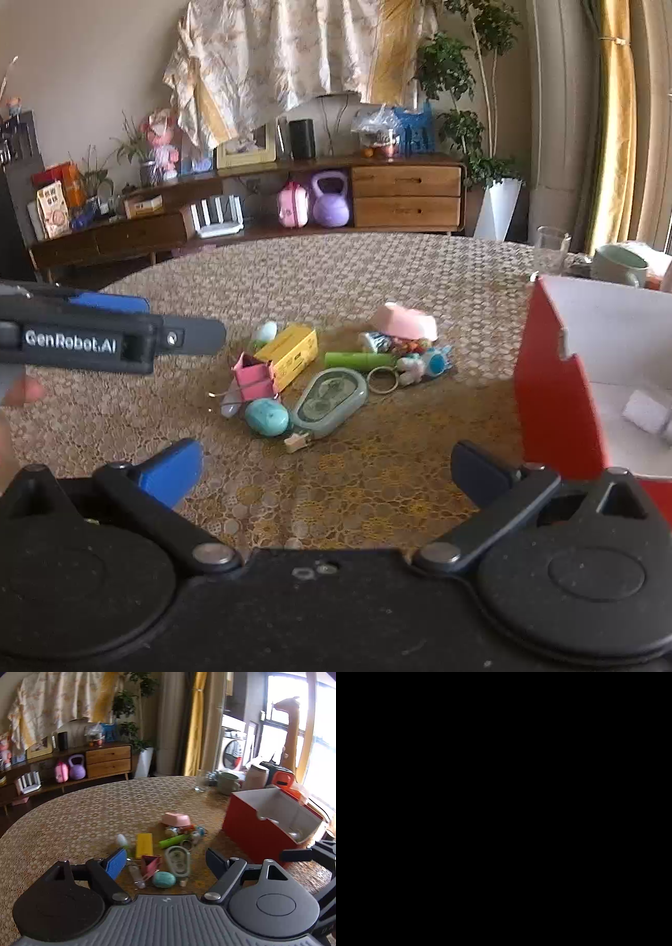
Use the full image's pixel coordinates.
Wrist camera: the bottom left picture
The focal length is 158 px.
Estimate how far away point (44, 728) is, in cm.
109.7
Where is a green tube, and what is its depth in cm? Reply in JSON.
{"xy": [173, 841], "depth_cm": 33.9}
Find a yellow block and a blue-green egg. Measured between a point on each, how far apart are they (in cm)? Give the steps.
Yellow block: at (144, 845), depth ≈ 29.8 cm
Blue-green egg: at (163, 879), depth ≈ 24.6 cm
Offset across the image ≈ 6.3 cm
Depth offset = 29.8 − 24.6 = 5.2 cm
Straight-line distance = √(offset across the image² + depth offset²) = √(6.3² + 5.2²) = 8.2 cm
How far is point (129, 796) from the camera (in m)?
0.528
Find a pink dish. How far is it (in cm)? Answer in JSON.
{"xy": [176, 818], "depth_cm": 37.2}
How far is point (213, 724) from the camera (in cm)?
157.4
